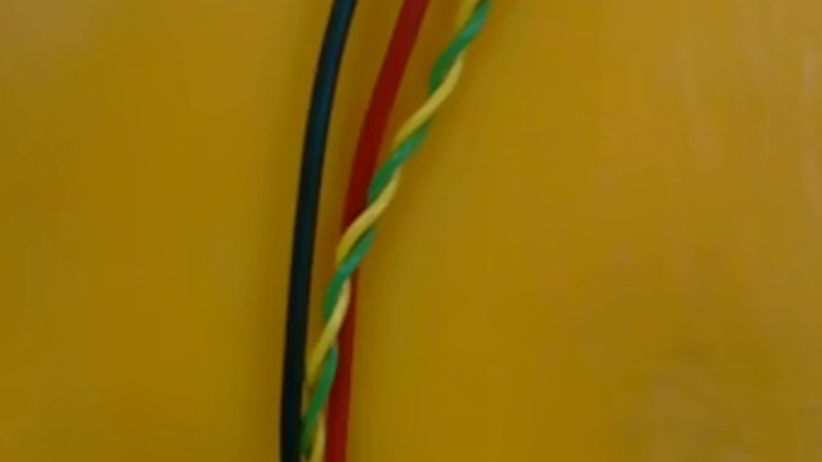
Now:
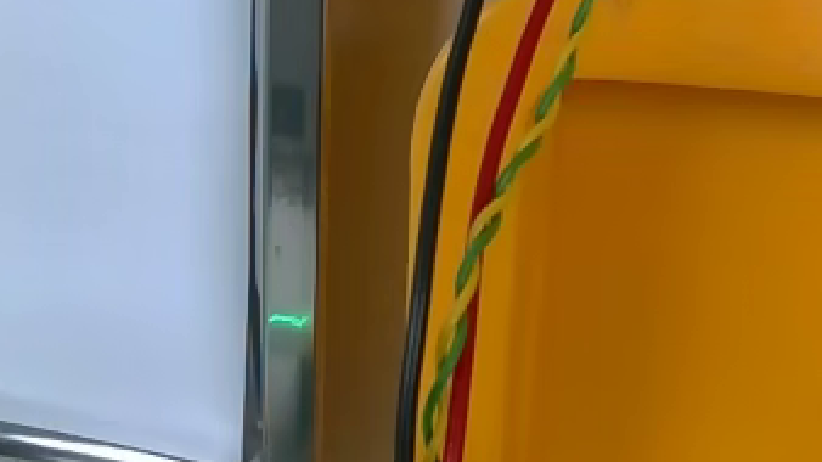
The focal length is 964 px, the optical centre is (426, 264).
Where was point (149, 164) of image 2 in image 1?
out of view
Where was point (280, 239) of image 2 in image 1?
out of view
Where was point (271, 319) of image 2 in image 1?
out of view
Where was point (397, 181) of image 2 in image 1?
out of view
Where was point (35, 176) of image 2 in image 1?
out of view
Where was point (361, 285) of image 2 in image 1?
out of view
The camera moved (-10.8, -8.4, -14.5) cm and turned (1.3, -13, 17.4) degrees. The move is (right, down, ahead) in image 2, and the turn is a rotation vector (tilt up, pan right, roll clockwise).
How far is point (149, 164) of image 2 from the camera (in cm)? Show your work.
Match in image 1: out of view, so can't triangulate
Depth by eye ≈ 21.9 cm
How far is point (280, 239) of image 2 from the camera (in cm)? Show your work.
Match in image 1: out of view, so can't triangulate
Depth by eye ≈ 19.1 cm
